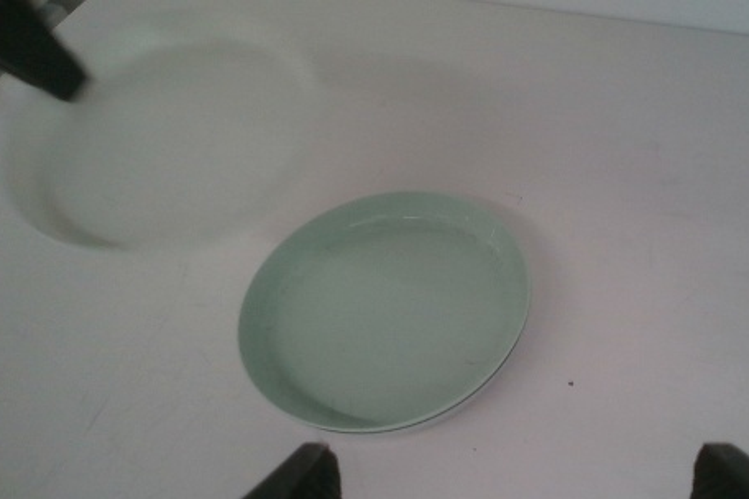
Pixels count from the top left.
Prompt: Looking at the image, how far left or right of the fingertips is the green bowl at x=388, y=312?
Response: Left: 6.6 cm

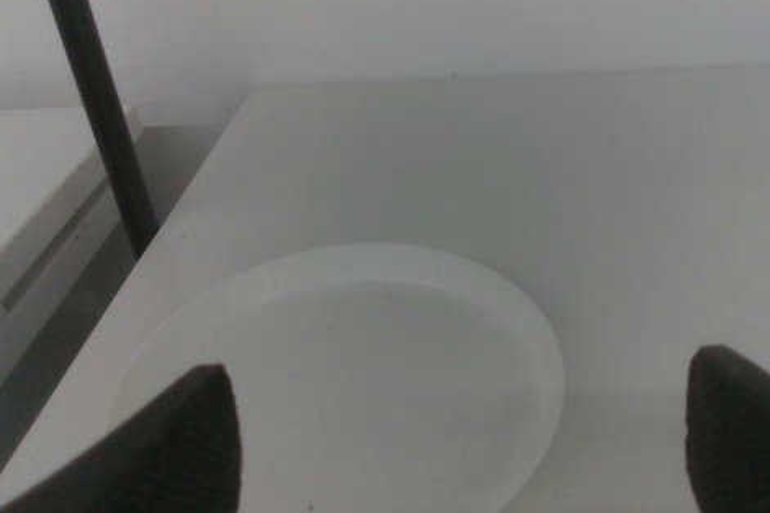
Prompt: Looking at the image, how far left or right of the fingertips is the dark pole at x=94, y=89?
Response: Left: 19.4 cm

